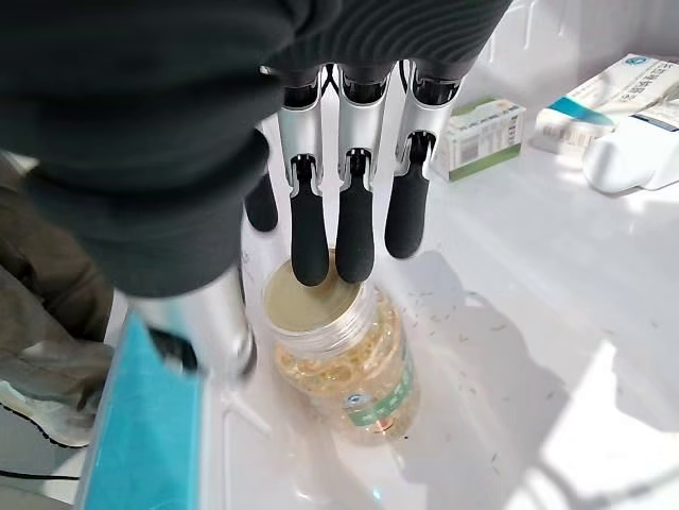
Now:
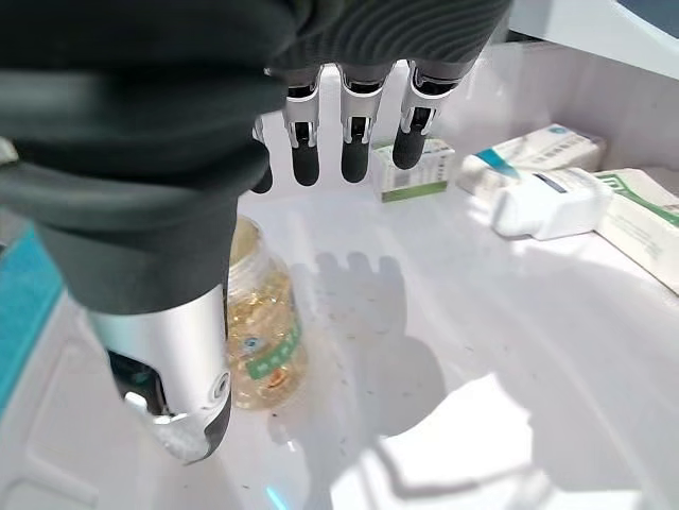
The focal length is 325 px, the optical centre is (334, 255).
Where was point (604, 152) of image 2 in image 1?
out of view
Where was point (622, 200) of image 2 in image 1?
out of view
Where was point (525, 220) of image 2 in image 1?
[636, 170]
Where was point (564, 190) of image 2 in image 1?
[675, 128]
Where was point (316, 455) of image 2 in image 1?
[467, 478]
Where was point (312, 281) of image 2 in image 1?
[399, 283]
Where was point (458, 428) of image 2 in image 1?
[625, 427]
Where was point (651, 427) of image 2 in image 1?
out of view
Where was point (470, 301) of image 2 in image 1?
[590, 276]
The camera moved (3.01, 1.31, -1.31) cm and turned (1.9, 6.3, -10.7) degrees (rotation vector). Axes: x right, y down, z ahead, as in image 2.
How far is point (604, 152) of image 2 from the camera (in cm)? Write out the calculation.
Match in image 1: out of view, so can't triangulate
Depth: about 28.8 cm
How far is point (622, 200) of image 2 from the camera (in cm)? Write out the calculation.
Match in image 1: out of view, so can't triangulate
Depth: about 21.6 cm
